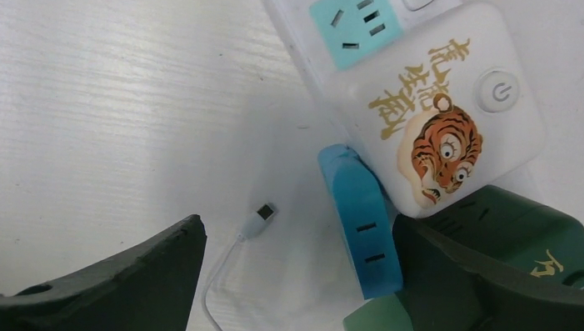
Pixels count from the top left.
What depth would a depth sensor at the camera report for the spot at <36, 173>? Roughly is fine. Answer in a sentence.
Its depth is about 194 mm.

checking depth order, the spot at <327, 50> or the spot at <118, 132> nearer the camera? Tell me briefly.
The spot at <327, 50>, it seems.

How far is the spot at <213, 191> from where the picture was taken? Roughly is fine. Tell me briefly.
Estimated at 201 mm.

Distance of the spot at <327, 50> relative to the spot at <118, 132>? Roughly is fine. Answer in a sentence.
I get 117 mm.

